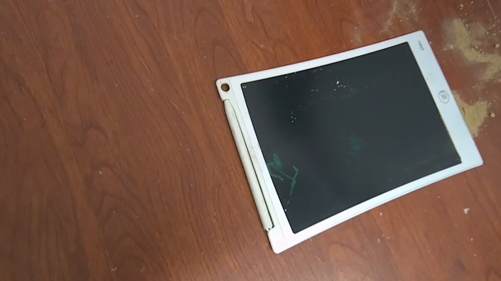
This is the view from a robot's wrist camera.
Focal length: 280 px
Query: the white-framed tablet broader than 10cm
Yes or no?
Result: yes
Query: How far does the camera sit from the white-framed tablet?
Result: 28cm
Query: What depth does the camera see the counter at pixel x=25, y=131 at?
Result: 23cm
